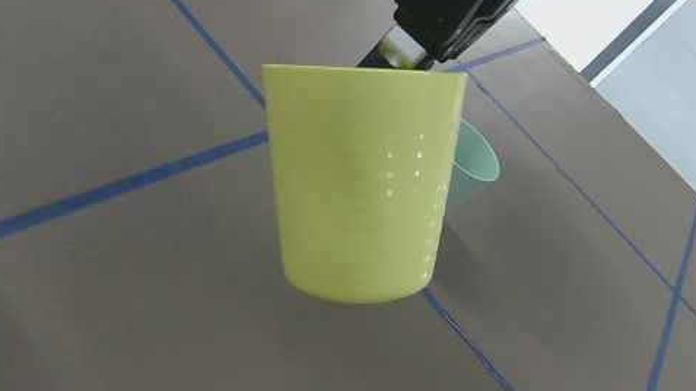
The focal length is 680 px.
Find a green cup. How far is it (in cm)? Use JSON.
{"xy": [361, 137], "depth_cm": 23.3}
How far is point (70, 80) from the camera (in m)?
0.469
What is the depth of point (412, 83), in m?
0.232
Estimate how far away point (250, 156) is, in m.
0.532
